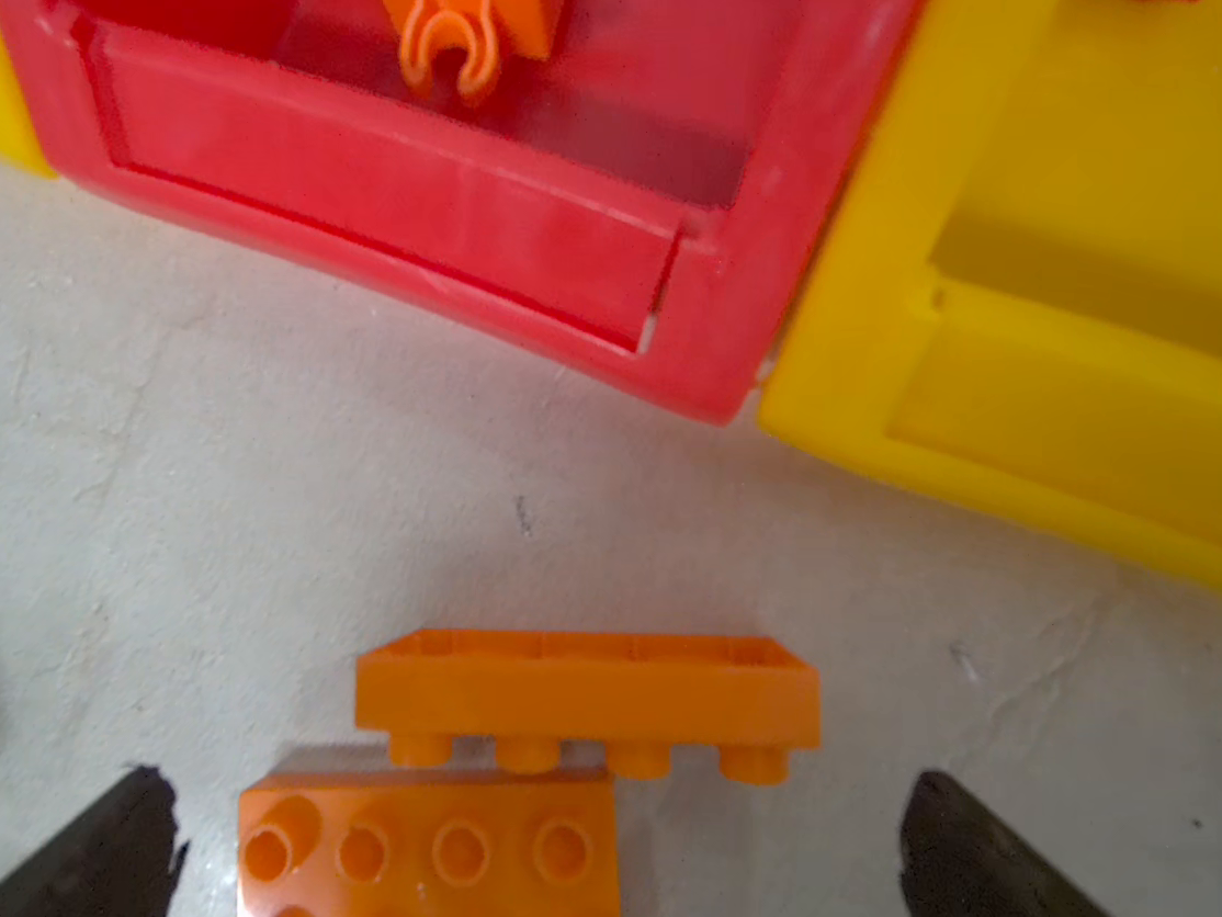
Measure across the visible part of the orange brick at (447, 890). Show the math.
Real size ≈ 6.3 cm
Endpoints: (239, 888), (619, 893)
Size in pixels = √((619 - 239)² + (893 - 888)²) = 380 px
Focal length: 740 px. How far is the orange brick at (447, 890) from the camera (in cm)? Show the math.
Depth = focal length × real size / size in pixels = 740 × 6.3 / 380 = 12.3 cm
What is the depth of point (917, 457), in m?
0.097
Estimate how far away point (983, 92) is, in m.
0.070
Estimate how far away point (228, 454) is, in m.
0.146
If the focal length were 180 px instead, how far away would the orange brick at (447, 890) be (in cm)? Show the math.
Depth = focal length × real size / size in pixels = 180 × 6.3 / 380 = 3.0 cm
